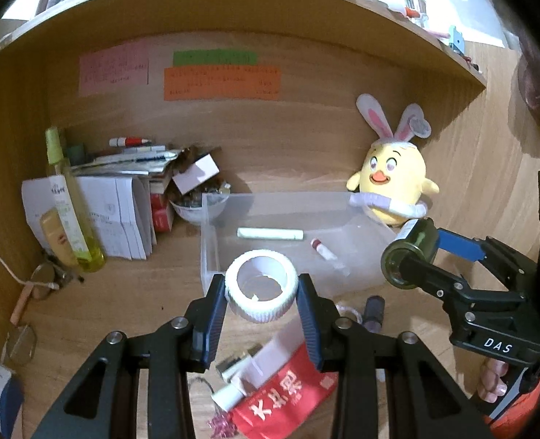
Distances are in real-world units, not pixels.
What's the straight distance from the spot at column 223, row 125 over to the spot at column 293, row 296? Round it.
36 cm.
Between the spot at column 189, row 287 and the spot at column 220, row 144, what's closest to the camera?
The spot at column 189, row 287.
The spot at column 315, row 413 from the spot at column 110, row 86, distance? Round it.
55 cm.
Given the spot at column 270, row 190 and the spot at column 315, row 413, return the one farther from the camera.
The spot at column 270, row 190.
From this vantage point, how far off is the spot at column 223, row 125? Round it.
38 cm.
